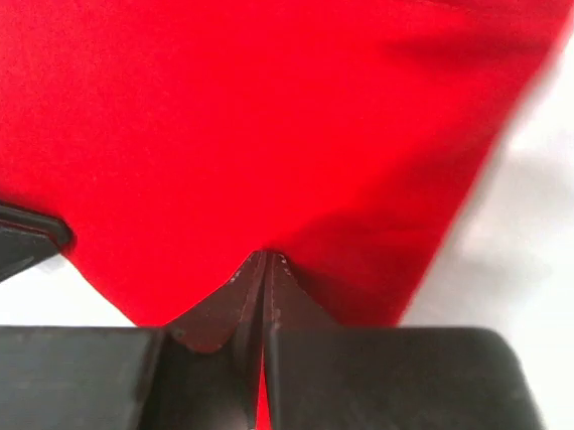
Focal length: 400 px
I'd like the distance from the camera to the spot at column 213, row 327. Estimated at 7.9 cm.
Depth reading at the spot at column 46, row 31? Maybe 17.5 cm.
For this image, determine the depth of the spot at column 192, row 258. I'd say 17.6 cm.
